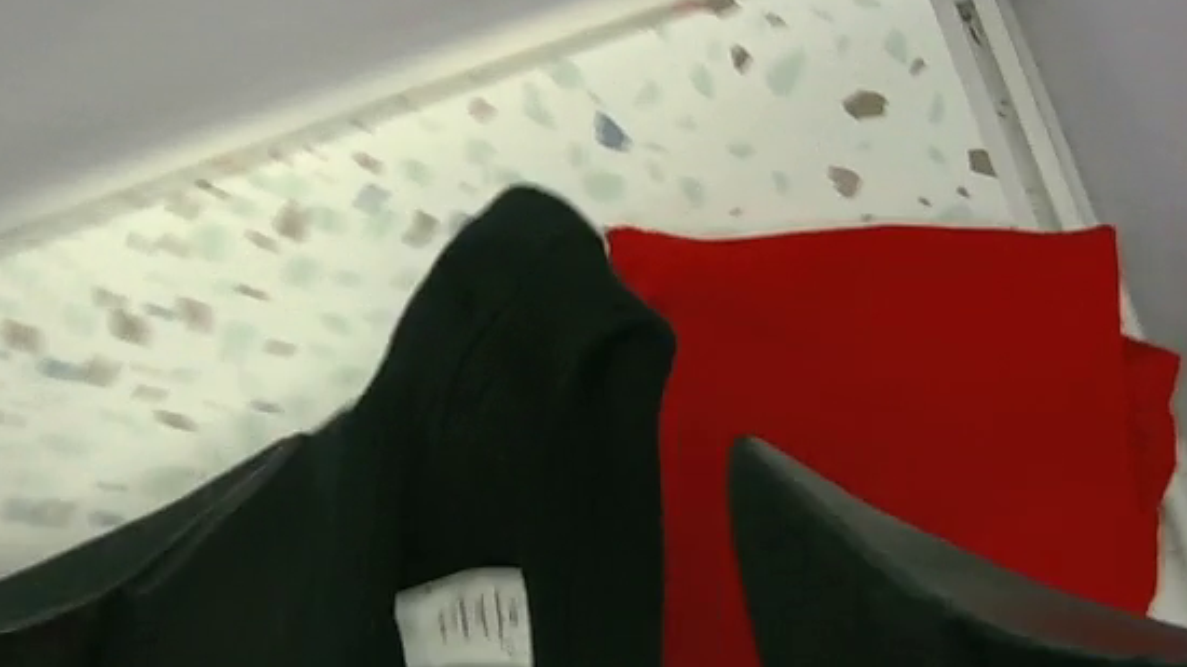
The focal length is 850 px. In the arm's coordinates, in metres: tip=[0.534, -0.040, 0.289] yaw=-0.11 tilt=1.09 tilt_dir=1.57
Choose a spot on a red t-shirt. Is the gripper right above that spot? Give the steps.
Red t-shirt: pixel (898, 387)
Where the gripper would land: (644, 502)
Gap right in the image ≈ 0.117 m
Gap up in the image ≈ 0.049 m
Image right, in the arm's axes = (cos(yaw), sin(yaw)) = (cos(-0.11), sin(-0.11)) = (0.994, -0.110)
Image up, in the arm's axes = (-sin(yaw), cos(yaw)) = (0.110, 0.994)
Move = gap right × image right + gap up × image up = 0.117 × (0.994, -0.110) + 0.049 × (0.110, 0.994) = (0.122, 0.036) m
Goal = tip + move = (0.534, -0.040) + (0.122, 0.036) = (0.656, -0.004) m
Distance to move = √(0.122² + 0.036²) = 0.127 m
Lined up (within 0.02 m)? 0.127 ≥ 0.02, so no
